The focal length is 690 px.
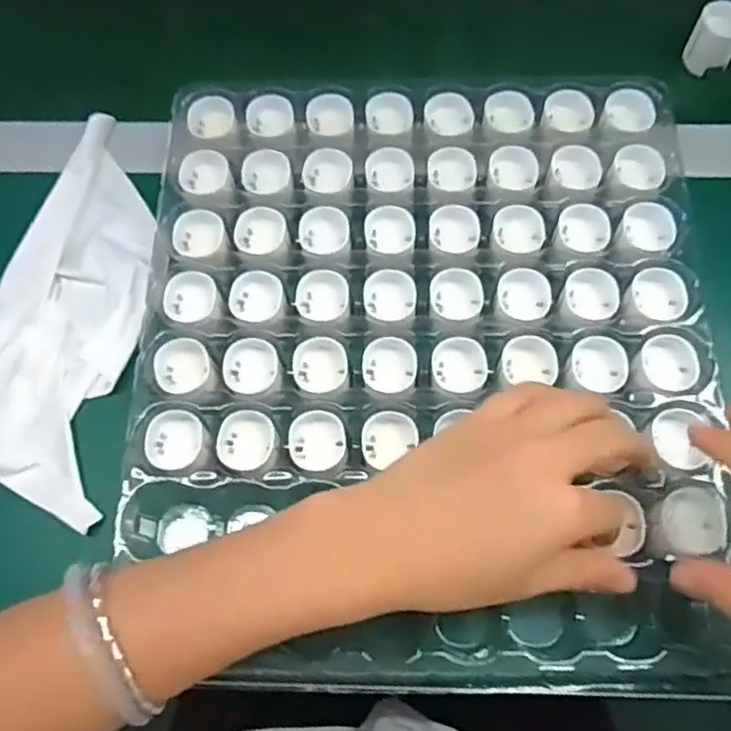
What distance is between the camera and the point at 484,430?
29.1cm

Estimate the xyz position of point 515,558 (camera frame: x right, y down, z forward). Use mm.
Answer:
(59, 75, 270)

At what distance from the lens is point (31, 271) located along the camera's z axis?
417 mm

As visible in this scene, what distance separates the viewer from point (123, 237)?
16.87 inches

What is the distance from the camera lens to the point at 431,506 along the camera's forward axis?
276mm

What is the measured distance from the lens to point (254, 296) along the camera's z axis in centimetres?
38.9

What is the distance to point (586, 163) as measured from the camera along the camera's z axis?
1.313 ft

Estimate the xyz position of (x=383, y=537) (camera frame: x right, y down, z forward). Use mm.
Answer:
(7, 67, 272)

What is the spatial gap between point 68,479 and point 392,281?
20.5cm

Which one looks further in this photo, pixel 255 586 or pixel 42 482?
pixel 42 482

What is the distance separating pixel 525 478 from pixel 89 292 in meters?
0.281

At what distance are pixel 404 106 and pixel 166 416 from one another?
230 mm

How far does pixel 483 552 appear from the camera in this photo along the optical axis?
27.1cm

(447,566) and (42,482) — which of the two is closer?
(447,566)

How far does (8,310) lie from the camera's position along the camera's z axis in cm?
40.8

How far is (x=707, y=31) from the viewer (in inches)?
17.82

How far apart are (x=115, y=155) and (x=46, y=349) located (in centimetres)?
14.3

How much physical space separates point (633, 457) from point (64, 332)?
0.315m

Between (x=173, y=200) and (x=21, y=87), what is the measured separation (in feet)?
3.101

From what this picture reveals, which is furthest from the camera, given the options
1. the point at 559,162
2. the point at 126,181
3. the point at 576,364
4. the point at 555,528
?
the point at 126,181

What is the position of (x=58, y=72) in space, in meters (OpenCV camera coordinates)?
(-0.487, -0.465, 1.110)

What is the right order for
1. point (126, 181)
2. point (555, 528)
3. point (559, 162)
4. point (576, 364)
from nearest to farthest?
point (555, 528)
point (576, 364)
point (559, 162)
point (126, 181)
